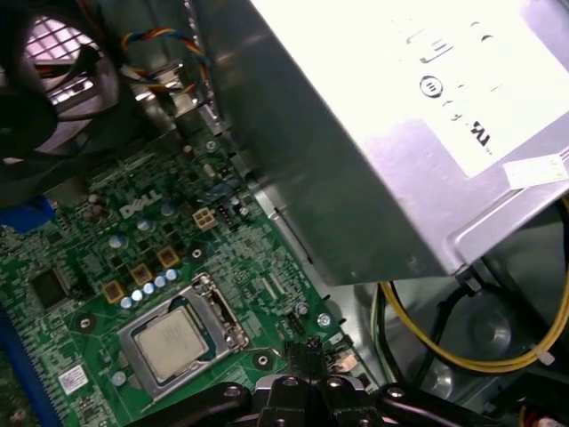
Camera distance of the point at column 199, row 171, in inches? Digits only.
9.0
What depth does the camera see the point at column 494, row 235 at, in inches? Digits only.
3.3
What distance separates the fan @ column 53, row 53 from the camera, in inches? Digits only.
5.9
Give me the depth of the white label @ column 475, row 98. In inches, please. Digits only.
3.6
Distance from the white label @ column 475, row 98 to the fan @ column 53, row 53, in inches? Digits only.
6.5
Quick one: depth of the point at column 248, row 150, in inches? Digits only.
8.2
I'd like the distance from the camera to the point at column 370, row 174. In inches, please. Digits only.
3.5
